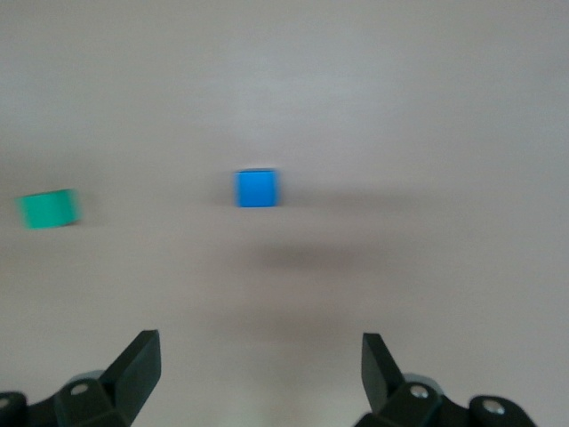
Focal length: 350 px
Query: Taking the blue cube @ (255, 184) as reference, does the green cube @ (50, 209) lie to the right or left of it in the picture? Return JSON.
Result: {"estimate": "left"}
Query: Is the blue cube @ (255, 184) narrow enough to fit between the fingers when they open to 12 cm? Return JSON.
Result: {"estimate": true}
